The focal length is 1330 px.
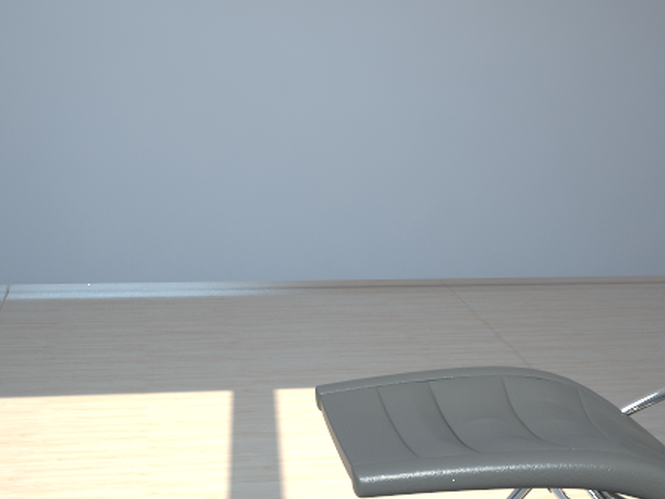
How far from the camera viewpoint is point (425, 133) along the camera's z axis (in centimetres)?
734

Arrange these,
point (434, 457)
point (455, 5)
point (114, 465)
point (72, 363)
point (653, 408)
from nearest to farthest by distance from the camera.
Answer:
1. point (434, 457)
2. point (114, 465)
3. point (653, 408)
4. point (72, 363)
5. point (455, 5)

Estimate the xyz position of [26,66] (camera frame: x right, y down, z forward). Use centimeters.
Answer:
(-159, -96, 698)

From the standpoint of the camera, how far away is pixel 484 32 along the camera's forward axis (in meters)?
7.29

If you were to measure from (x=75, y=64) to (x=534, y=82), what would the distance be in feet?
8.23

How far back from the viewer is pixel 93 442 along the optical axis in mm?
4841

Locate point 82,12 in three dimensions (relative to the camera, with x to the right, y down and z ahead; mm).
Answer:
(-1300, -1239, 6963)

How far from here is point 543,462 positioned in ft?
8.50

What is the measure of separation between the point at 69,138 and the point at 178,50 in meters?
0.74

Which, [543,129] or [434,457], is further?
[543,129]

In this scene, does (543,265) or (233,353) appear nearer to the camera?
(233,353)

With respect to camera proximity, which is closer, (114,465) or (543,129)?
(114,465)

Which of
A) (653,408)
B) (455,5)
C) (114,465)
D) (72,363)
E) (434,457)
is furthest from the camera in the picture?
(455,5)

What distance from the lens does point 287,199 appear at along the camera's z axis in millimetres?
7303

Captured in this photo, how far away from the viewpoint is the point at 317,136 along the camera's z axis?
726 cm

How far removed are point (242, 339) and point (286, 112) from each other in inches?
59.2

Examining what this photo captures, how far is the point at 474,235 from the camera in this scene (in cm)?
750

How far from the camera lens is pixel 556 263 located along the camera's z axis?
760cm

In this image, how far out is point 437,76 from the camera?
7.29 m

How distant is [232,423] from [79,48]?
2745 millimetres

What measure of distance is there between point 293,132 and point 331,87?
319mm

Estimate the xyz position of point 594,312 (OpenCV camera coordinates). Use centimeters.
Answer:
(137, 33, 692)

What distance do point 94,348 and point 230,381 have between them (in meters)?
0.81
